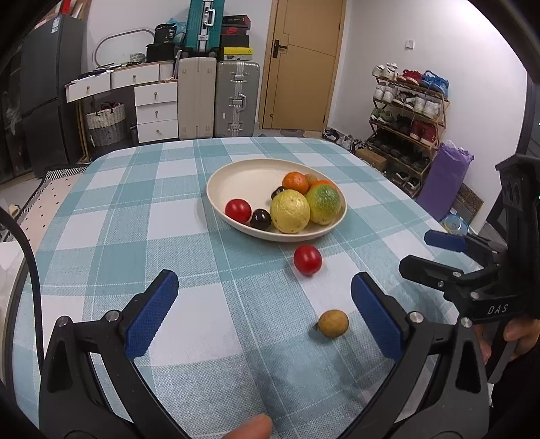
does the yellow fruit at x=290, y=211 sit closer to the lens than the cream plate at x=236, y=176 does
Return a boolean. true
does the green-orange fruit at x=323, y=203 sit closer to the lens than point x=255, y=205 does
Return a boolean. true
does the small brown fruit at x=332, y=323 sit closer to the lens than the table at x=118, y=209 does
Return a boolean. true
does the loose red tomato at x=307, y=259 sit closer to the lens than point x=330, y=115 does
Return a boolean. true
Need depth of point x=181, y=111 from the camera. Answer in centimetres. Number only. 139.8
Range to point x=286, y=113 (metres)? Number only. 2.198
